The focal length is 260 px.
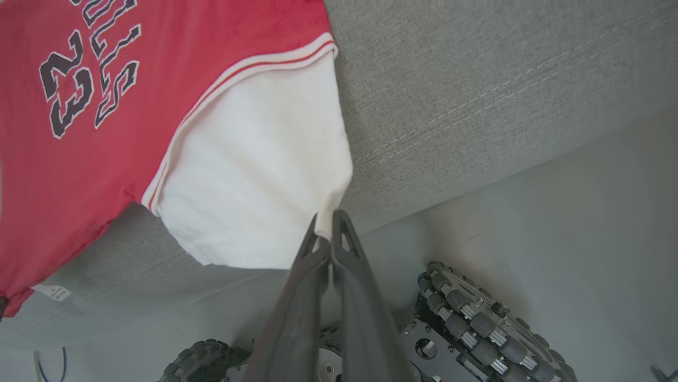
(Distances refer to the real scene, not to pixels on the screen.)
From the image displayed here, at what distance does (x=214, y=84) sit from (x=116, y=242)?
182mm

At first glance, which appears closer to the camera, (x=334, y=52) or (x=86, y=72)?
(x=334, y=52)

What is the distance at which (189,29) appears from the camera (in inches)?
6.70

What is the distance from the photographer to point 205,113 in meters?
0.155

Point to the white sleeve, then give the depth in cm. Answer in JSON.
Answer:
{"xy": [254, 174], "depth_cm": 15.4}

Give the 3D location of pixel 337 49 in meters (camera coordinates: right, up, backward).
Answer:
(-0.001, 0.099, -0.156)

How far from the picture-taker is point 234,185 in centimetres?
16.1

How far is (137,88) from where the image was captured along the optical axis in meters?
0.183

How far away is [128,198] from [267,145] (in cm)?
12.8

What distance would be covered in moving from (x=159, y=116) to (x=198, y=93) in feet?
0.136

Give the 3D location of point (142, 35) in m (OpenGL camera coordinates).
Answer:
(-0.146, 0.131, -0.184)

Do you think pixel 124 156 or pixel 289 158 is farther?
pixel 124 156

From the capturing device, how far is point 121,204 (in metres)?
0.194

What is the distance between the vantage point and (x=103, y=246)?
0.762 feet

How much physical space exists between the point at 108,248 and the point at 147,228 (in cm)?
5.4

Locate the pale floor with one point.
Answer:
(529, 212)

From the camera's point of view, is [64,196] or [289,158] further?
[64,196]

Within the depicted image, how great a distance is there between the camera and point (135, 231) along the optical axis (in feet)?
0.723

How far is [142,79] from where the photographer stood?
0.182 m
